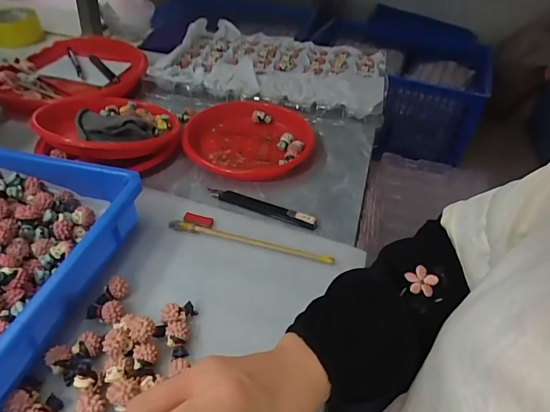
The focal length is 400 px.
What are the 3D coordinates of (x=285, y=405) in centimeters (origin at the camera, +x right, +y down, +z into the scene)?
(0.6, 11.6, 23.2)

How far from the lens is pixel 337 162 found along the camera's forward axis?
1.897 ft

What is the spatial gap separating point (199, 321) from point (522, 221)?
0.271 metres

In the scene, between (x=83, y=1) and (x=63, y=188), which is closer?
(x=63, y=188)

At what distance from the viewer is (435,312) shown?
31.1 centimetres

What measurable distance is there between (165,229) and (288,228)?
5.41 inches

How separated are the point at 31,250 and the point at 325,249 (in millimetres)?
287

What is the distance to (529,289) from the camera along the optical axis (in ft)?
0.730

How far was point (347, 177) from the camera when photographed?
550 millimetres

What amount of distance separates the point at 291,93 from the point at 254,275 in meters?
0.353

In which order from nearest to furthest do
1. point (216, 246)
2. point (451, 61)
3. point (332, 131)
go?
point (216, 246), point (332, 131), point (451, 61)

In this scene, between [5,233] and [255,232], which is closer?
[5,233]

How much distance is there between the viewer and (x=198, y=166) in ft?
1.700

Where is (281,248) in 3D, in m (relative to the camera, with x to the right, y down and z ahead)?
(0.006, 0.046, 0.423)

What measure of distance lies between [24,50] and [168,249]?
26.25 inches

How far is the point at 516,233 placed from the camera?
10.65 inches

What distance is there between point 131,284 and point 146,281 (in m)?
0.013

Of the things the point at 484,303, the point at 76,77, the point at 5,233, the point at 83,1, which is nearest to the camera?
the point at 484,303

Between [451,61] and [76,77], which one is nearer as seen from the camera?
[76,77]

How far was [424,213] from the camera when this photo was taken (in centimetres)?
89.0

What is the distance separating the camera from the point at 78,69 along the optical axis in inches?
27.57

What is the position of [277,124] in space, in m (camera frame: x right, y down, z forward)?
(0.004, -0.126, 0.614)

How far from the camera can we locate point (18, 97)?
23.64 inches
